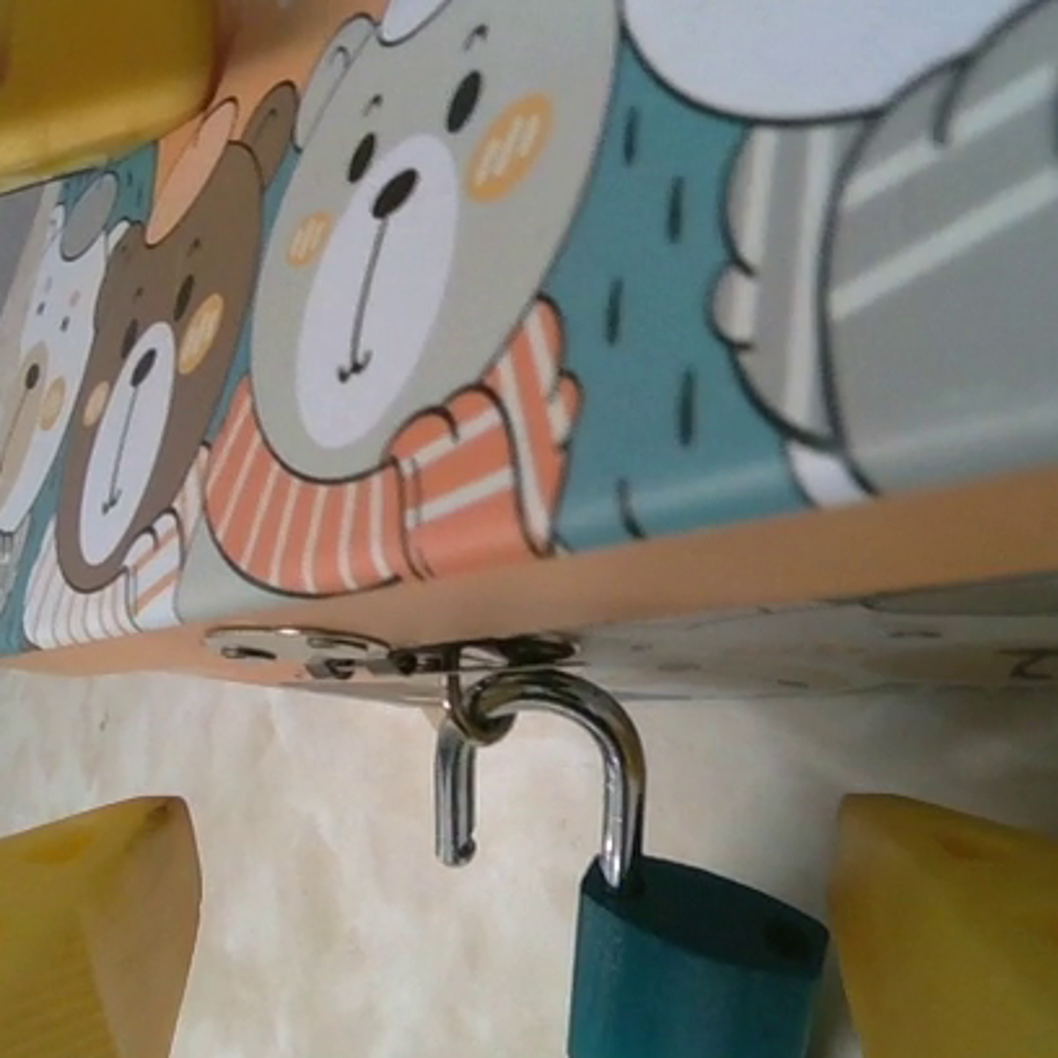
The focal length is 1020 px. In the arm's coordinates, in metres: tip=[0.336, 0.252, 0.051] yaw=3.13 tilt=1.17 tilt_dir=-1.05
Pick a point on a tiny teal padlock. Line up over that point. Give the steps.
Tiny teal padlock: pixel (696, 971)
Spot straight below the gripper: (640, 858)
Gap right in the picture ≈ 0.005 m
Gap up in the picture ≈ -0.011 m
Picture right, in the arm's axes = (cos(yaw), sin(yaw)) = (cos(3.13), sin(3.13)) = (-1.000, 0.012)
Picture up, in the arm's axes = (-sin(yaw), cos(yaw)) = (-0.012, -1.000)
Move = gap right * picture right + gap up * picture up = 0.005 * (-1.000, 0.012) + (-0.011) * (-0.012, -1.000) = (-0.005, 0.011) m
Target = tip + move = (0.336, 0.252) + (-0.005, 0.011) = (0.331, 0.263) m
Distance to move = sqrt((-0.005)^2 + 0.011^2) = 0.012 m
Lined up before the move (within 0.02 m)? 0.012 < 0.02, so yes
